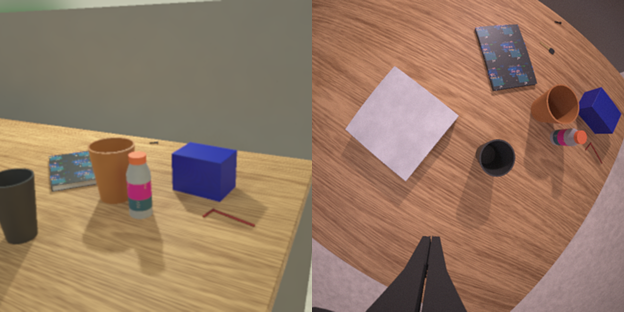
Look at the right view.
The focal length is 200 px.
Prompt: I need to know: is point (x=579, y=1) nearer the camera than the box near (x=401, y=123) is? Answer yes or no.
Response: no

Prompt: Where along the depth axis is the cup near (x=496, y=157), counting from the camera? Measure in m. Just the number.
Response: 0.476

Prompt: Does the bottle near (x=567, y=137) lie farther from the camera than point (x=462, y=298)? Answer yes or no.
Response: no

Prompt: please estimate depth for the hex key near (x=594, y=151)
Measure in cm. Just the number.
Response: 52.7

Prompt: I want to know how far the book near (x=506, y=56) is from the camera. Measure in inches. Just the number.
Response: 18.2

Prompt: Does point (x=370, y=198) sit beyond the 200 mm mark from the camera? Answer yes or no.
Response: yes

